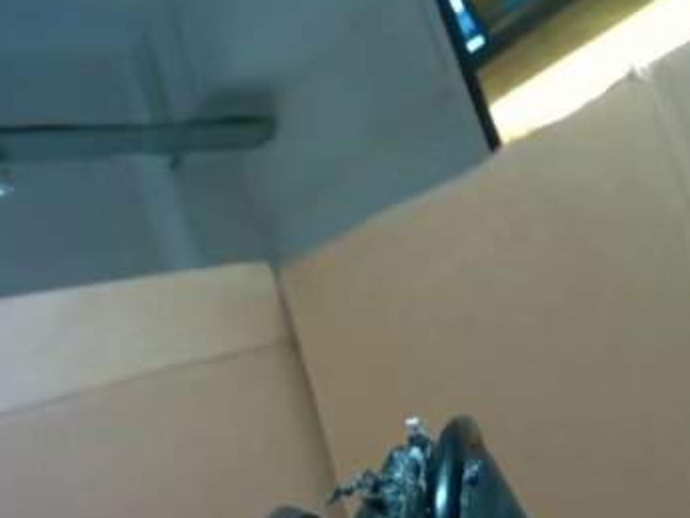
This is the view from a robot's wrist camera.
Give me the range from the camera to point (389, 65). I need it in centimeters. 307.6 centimeters
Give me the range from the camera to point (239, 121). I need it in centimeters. 370.7 centimeters
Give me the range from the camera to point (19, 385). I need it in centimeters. 96.2 centimeters
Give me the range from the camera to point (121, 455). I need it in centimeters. 97.6 centimeters
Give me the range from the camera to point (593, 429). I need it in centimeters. 61.4 centimeters
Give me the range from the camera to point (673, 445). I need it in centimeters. 54.5 centimeters
